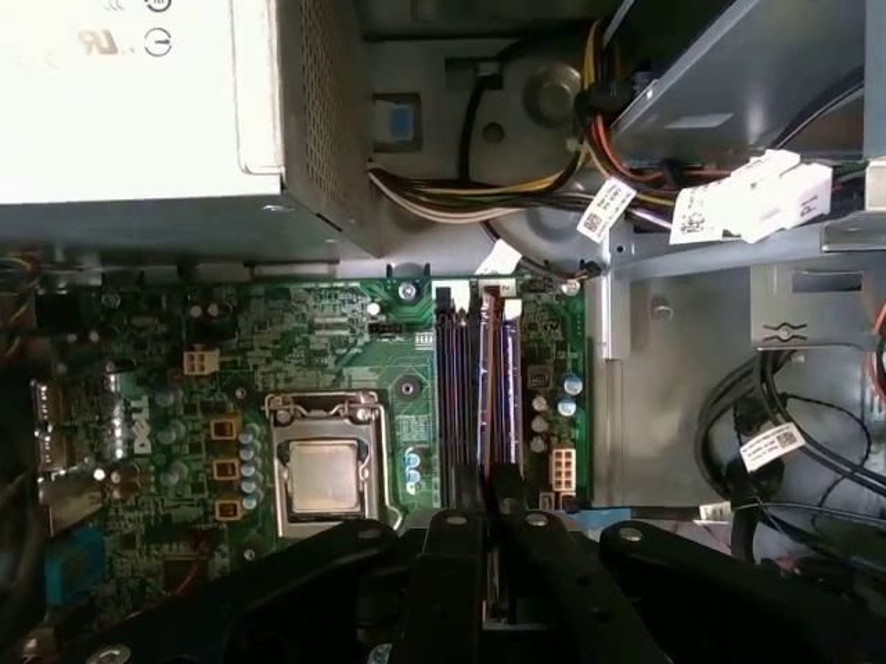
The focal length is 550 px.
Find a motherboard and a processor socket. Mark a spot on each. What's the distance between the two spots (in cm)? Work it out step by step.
Motherboard: at (226, 421), depth ≈ 23.9 cm
Processor socket: at (330, 435), depth ≈ 24.2 cm
Offset in the image plane ≈ 4.6 cm
Depth offset = 24.2 - 23.9 = 0.3 cm
Distance = √(offset in the image plane² + depth offset²) = √(4.6² + 0.3²) = 4.6 cm
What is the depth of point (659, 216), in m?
0.23
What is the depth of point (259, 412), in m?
0.24
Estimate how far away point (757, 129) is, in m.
0.20
